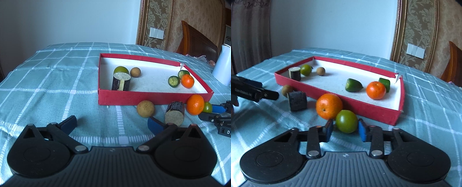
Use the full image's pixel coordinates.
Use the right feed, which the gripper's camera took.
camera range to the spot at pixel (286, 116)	17.0 centimetres
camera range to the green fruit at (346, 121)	14.1 centimetres
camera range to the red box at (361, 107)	17.5 centimetres
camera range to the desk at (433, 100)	25.7 centimetres
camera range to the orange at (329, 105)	15.6 centimetres
